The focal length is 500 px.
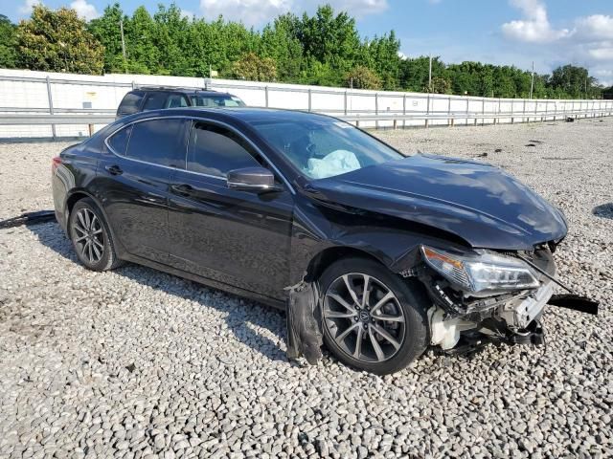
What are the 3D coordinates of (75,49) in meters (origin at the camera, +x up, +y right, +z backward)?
(12.74, -16.32, -35.09)

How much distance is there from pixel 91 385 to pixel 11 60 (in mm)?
39232

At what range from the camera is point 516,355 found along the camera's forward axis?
133 inches

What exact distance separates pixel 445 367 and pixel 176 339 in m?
1.94

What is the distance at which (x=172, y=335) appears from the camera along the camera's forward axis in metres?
3.79

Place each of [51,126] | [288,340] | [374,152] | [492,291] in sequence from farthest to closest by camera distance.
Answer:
[51,126] → [374,152] → [288,340] → [492,291]

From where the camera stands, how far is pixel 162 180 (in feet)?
13.9

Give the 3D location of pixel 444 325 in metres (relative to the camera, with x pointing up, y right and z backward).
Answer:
(-0.57, 0.82, -2.96)

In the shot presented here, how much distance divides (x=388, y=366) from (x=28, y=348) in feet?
8.48

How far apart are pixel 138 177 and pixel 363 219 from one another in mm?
2312

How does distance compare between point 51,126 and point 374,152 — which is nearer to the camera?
point 374,152

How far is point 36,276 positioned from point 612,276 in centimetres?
567

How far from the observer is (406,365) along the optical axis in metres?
3.05

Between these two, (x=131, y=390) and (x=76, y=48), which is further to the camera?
(x=76, y=48)

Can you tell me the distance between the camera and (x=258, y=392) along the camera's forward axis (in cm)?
304

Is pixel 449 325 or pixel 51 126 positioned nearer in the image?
pixel 449 325

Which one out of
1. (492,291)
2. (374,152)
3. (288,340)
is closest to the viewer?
(492,291)

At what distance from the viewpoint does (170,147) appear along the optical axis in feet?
14.2

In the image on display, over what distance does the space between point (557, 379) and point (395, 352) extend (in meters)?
1.05

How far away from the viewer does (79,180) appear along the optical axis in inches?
197

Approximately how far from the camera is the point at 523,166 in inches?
518

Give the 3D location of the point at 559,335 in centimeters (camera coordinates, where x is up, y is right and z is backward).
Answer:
(-78, 187, -368)

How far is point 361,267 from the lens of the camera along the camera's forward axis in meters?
3.09
